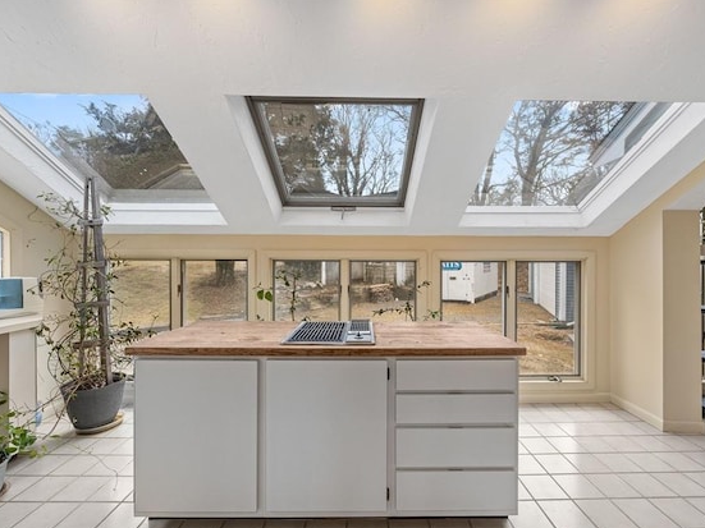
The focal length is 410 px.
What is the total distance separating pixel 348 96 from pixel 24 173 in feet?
7.59

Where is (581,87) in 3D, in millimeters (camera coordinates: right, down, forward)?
(1134, -873, 2017)

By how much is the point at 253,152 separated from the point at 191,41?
35.7 inches

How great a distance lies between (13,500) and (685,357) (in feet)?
14.5

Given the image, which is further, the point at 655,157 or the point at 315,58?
the point at 655,157

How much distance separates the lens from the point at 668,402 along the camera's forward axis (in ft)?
10.0

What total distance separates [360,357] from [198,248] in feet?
7.64

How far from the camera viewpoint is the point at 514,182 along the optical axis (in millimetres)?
3163

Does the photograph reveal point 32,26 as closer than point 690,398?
Yes

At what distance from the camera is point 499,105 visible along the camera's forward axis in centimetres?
215

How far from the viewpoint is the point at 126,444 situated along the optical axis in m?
2.92

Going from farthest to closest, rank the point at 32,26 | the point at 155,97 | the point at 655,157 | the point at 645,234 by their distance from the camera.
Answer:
the point at 645,234 > the point at 655,157 > the point at 155,97 > the point at 32,26

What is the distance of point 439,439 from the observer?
194cm

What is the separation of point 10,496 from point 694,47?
4.07 metres

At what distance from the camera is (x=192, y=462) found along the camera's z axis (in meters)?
1.95

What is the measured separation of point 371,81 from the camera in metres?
2.00

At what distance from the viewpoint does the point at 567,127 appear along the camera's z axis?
264 centimetres

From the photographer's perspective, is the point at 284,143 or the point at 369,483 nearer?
the point at 369,483

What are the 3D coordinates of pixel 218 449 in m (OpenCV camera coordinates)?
(-0.63, 0.87, 1.95)

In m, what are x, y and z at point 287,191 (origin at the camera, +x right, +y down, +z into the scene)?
(-0.52, -0.58, 3.30)

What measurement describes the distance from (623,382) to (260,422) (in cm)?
325

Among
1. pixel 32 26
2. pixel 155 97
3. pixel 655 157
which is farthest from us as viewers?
pixel 655 157

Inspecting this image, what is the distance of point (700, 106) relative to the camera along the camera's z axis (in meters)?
2.24
